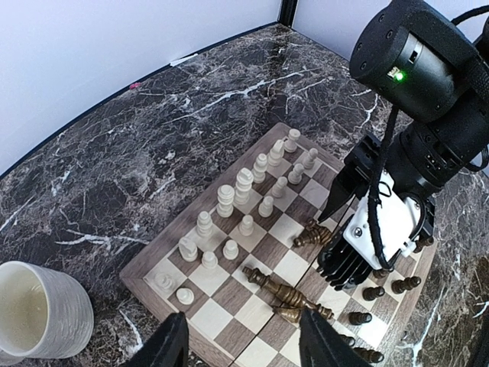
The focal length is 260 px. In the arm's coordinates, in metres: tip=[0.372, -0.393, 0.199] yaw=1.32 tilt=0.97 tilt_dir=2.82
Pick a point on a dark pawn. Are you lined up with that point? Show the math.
Dark pawn: at (357, 319)
Going straight down, the gripper lands at: (225, 327)
Error right in the picture ≈ 0.130 m
Error up in the picture ≈ -0.002 m
Picture right, in the arm's axes = (cos(yaw), sin(yaw)) = (cos(1.32), sin(1.32)) = (0.248, 0.969)
Picture up, in the arm's axes = (-sin(yaw), cos(yaw)) = (-0.969, 0.248)
Move = error right × picture right + error up × picture up = 0.130 × (0.248, 0.969) + (-0.002) × (-0.969, 0.248) = (0.034, 0.125) m
Target = tip + move = (0.372, -0.393) + (0.034, 0.125) = (0.406, -0.268) m
Distance to move = √(0.034² + 0.125²) = 0.130 m
Lined up (within 0.02 m)? 0.130 ≥ 0.02, so no
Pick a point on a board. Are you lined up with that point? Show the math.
Board: at (237, 332)
Going straight down, the gripper lands at: (225, 327)
Error right in the picture ≈ 0.010 m
Error up in the picture ≈ -0.005 m
Picture right, in the arm's axes = (cos(yaw), sin(yaw)) = (cos(1.32), sin(1.32)) = (0.248, 0.969)
Picture up, in the arm's axes = (-sin(yaw), cos(yaw)) = (-0.969, 0.248)
Move = error right × picture right + error up × picture up = 0.010 × (0.248, 0.969) + (-0.005) × (-0.969, 0.248) = (0.007, 0.008) m
Target = tip + move = (0.372, -0.393) + (0.007, 0.008) = (0.379, -0.385) m
Distance to move = √(0.007² + 0.008²) = 0.011 m
Lined up (within 0.02 m)? 0.011 < 0.02, so yes
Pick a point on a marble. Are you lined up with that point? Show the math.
Marble: at (94, 194)
Going straight down, the gripper lands at: (225, 327)
Error right in the picture ≈ -0.176 m
Error up in the picture ≈ 0.150 m
Picture right, in the arm's axes = (cos(yaw), sin(yaw)) = (cos(1.32), sin(1.32)) = (0.248, 0.969)
Picture up, in the arm's axes = (-sin(yaw), cos(yaw)) = (-0.969, 0.248)
Move = error right × picture right + error up × picture up = -0.176 × (0.248, 0.969) + 0.150 × (-0.969, 0.248) = (-0.189, -0.133) m
Target = tip + move = (0.372, -0.393) + (-0.189, -0.133) = (0.183, -0.526) m
Distance to move = √((-0.189)² + (-0.133)²) = 0.231 m
Lined up (within 0.02 m)? 0.231 ≥ 0.02, so no
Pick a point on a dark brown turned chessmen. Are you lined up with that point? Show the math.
Dark brown turned chessmen: at (409, 283)
Going straight down, the gripper lands at: (225, 327)
Error right in the picture ≈ 0.192 m
Error up in the picture ≈ 0.025 m
Picture right, in the arm's axes = (cos(yaw), sin(yaw)) = (cos(1.32), sin(1.32)) = (0.248, 0.969)
Picture up, in the arm's axes = (-sin(yaw), cos(yaw)) = (-0.969, 0.248)
Move = error right × picture right + error up × picture up = 0.192 × (0.248, 0.969) + 0.025 × (-0.969, 0.248) = (0.023, 0.192) m
Target = tip + move = (0.372, -0.393) + (0.023, 0.192) = (0.395, -0.201) m
Distance to move = √(0.023² + 0.192²) = 0.193 m
Lined up (within 0.02 m)? 0.193 ≥ 0.02, so no
